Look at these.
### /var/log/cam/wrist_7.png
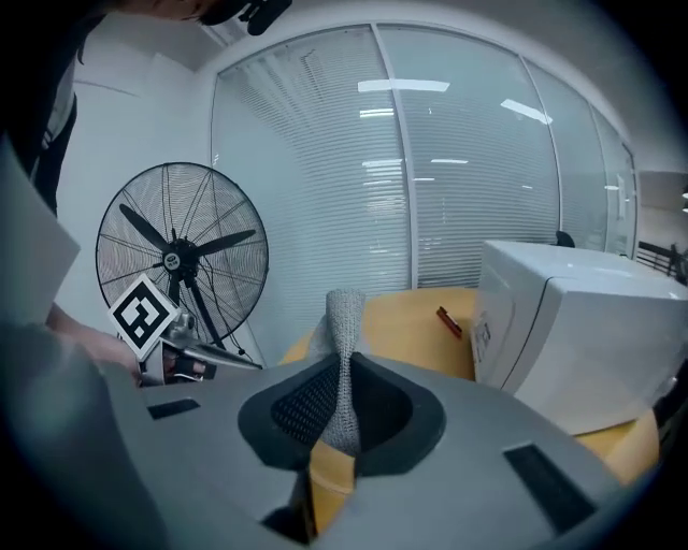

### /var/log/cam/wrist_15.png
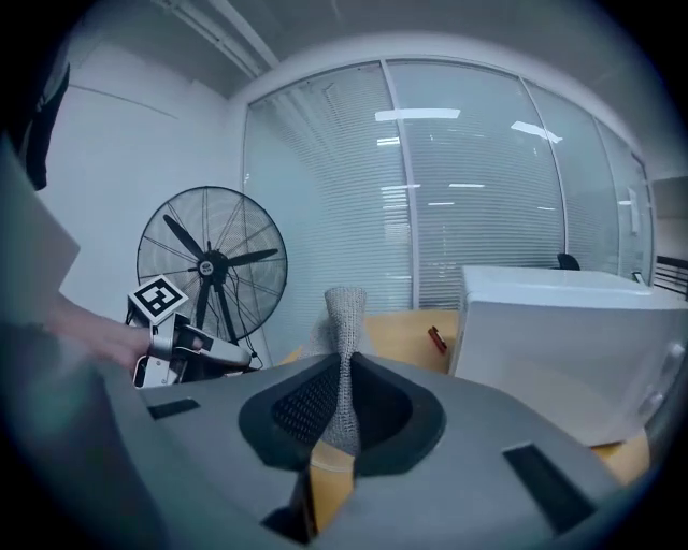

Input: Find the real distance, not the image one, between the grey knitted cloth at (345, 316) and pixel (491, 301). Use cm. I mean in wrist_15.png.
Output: 15.9 cm
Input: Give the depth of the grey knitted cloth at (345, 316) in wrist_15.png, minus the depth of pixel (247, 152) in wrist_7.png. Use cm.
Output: -56.8 cm
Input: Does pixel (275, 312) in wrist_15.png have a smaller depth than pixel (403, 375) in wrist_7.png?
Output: no
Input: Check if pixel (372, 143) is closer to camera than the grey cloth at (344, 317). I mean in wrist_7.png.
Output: no
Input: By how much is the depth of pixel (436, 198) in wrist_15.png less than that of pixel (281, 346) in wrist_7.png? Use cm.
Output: 31.3 cm
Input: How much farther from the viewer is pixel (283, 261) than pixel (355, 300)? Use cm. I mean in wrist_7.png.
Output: 72.8 cm
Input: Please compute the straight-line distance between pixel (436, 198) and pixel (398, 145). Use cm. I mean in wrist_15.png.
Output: 35.7 cm
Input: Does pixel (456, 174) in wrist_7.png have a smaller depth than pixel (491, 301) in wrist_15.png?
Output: no
